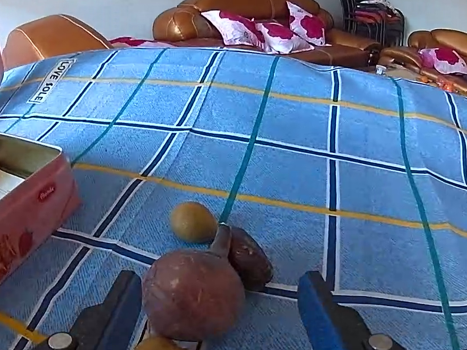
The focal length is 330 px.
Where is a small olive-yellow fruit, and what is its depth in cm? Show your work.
Location: (194, 220)
Endpoints: (170, 222), (217, 222)
Span in the image = 217 - 170 = 47 px
Actual span: about 3.0 cm
Depth = focal length * actual span / span in the image = 330 * 3.0 / 47 = 21.1 cm
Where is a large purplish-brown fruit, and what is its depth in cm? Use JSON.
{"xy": [193, 294], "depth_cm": 13.4}
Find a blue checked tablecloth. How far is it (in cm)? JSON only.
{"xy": [347, 156], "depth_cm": 29.0}
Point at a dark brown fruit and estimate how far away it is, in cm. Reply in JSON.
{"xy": [250, 257], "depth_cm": 16.6}
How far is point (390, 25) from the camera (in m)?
2.979
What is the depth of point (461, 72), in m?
2.280
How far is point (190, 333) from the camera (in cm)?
13.4
